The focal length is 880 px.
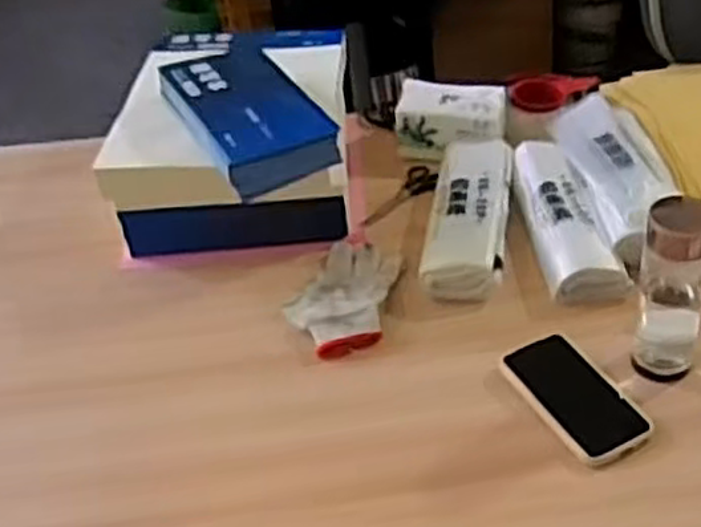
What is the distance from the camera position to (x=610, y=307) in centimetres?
93.1

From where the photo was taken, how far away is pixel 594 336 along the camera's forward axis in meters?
0.91

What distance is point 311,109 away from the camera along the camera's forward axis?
1.03 m

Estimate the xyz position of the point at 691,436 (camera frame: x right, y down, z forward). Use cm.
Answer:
(32.4, 16.4, 78.5)

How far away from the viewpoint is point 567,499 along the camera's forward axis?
0.76 meters

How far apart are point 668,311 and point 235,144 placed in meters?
0.49

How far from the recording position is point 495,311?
0.98 meters

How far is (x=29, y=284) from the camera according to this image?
1085 millimetres

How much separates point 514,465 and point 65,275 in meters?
0.58

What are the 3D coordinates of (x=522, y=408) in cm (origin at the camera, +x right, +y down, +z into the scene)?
(16.9, 14.1, 83.4)

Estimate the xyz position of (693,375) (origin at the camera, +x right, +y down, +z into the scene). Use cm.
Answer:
(35.6, 11.4, 85.8)

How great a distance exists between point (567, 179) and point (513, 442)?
0.41 metres

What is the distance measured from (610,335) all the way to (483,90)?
1.501ft

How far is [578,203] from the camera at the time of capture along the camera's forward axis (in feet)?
3.41

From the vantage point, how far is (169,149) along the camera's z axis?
108.4cm

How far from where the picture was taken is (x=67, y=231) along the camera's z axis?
3.759 feet

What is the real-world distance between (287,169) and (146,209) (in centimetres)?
18.8
